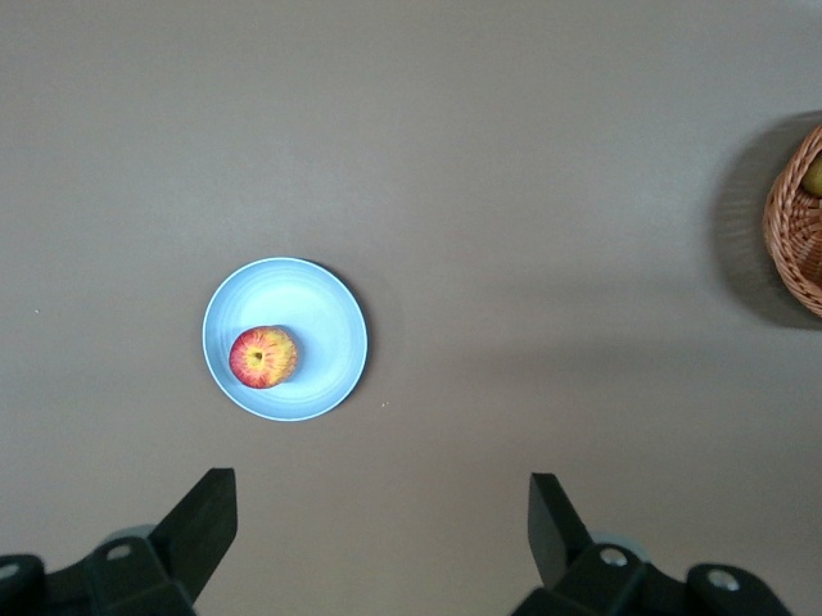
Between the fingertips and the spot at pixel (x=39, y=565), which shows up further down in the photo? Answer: the spot at pixel (x=39, y=565)
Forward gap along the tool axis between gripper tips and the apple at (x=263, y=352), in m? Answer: about 0.390 meters
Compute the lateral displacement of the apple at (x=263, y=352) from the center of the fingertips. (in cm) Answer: 15.9 centimeters to the left
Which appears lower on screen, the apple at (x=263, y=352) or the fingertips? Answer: the fingertips
